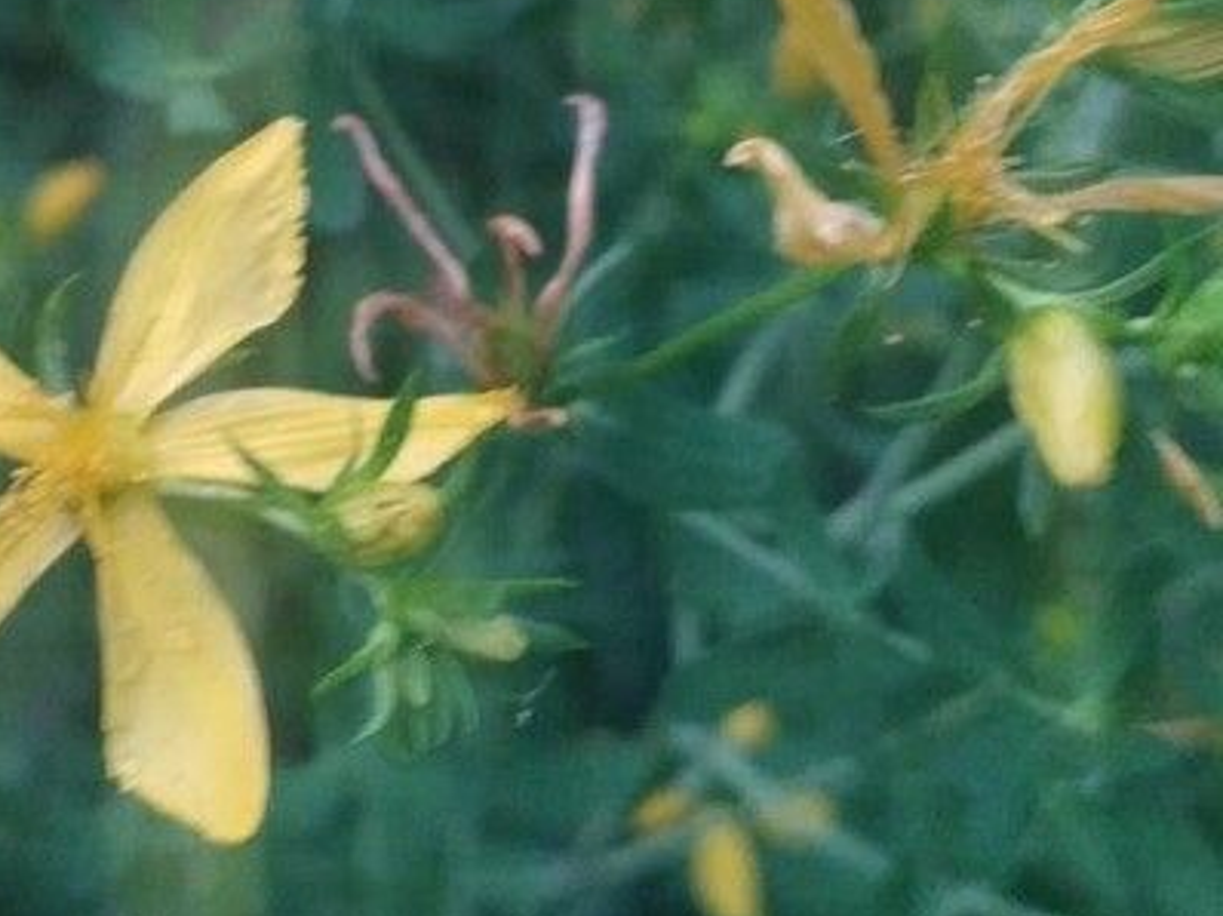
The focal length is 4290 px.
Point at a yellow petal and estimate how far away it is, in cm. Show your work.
Location: (311, 434)
Endpoints: (149, 444), (517, 407)
Size in pixels = sqrt((517 - 149)**2 + (444 - 407)**2) = 370 px
Real size ~ 1.1 cm
Distance from the camera = focal length * real size / size in pixels = 4290 * 1.1 / 370 = 12.8 cm
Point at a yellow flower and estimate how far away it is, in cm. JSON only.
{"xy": [96, 477], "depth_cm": 13.3}
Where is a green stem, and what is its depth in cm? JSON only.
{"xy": [686, 342], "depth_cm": 12.5}
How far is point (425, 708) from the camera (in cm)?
12.4
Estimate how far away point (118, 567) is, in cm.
13.2
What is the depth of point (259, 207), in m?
0.131
